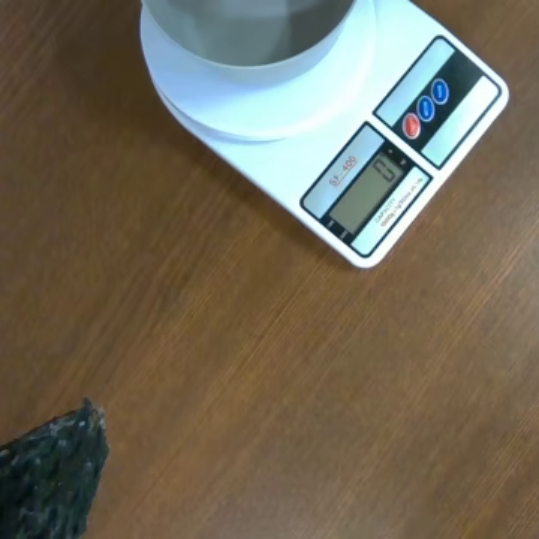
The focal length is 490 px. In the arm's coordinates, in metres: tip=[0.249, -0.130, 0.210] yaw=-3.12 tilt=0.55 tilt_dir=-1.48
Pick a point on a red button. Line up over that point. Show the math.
Red button: at (413, 126)
Going straight down, the gripper lands at: (351, 355)
Gap right in the picture ≈ 0.039 m
Gap up in the picture ≈ 0.144 m
Picture right, in the arm's axes = (cos(yaw), sin(yaw)) = (cos(-3.12), sin(-3.12)) = (-1.000, -0.022)
Picture up, in the arm's axes = (-sin(yaw), cos(yaw)) = (0.022, -1.000)
Move = gap right × picture right + gap up × picture up = 0.039 × (-1.000, -0.022) + 0.144 × (0.022, -1.000) = (-0.036, -0.145) m
Target = tip + move = (0.249, -0.130) + (-0.036, -0.145) = (0.213, -0.275) m
Length of the move = √((-0.036)² + (-0.145)²) = 0.149 m
Lined up before moving (within 0.02 m)? 0.149 ≥ 0.02, so no
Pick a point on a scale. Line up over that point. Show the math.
Scale: at (349, 136)
Going straight down, the gripper lands at: (351, 355)
Gap right in the picture ≈ -0.002 m
Gap up in the picture ≈ 0.136 m
Picture right, in the arm's axes = (cos(yaw), sin(yaw)) = (cos(-3.12), sin(-3.12)) = (-1.000, -0.022)
Picture up, in the arm's axes = (-sin(yaw), cos(yaw)) = (0.022, -1.000)
Move = gap right × picture right + gap up × picture up = -0.002 × (-1.000, -0.022) + 0.136 × (0.022, -1.000) = (0.005, -0.136) m
Target = tip + move = (0.249, -0.130) + (0.005, -0.136) = (0.254, -0.266) m
Length of the move = √(0.005² + (-0.136)²) = 0.136 m
Lined up before moving (within 0.02 m)? 0.136 ≥ 0.02, so no
